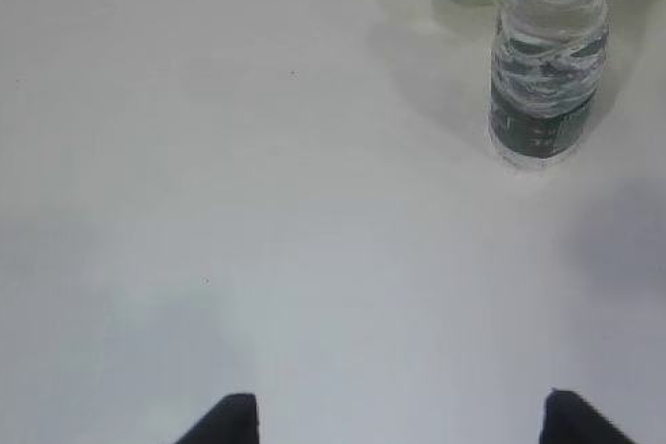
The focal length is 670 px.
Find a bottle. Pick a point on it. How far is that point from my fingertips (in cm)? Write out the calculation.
Where the fingertips would meet: at (398, 440), depth ≈ 12.0 cm
Bottle: at (552, 22), depth ≈ 30.6 cm
Forward = object depth - fingertip depth = 30.6 - 12.0 = 18.6 cm
Right of the fingertips ≈ 7.4 cm
Down from the fingertips ≈ -14.2 cm
Total distance = √(forward² + right² + down²) = √(18.6² + 7.4² + (-14.2)²) = 24.5 cm
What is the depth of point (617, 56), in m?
0.457
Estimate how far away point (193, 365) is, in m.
0.436
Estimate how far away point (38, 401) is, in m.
0.444
